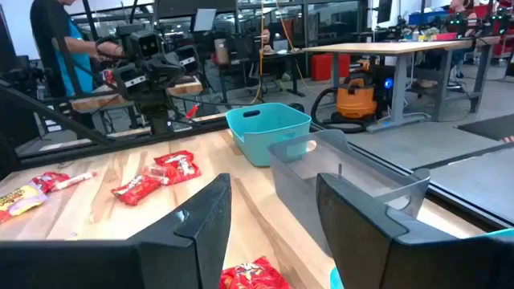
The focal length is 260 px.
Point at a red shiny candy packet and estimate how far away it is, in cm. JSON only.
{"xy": [143, 185], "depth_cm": 47.2}
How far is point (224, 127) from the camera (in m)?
0.77
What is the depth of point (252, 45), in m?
3.56
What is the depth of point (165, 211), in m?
0.41
